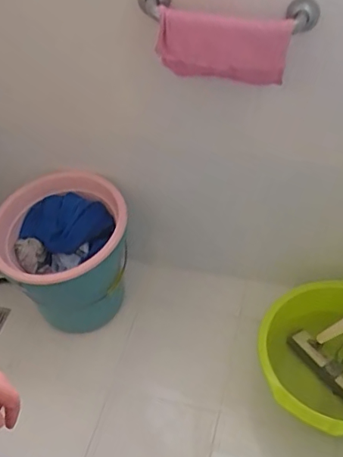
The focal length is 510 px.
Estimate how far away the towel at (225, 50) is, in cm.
92.5
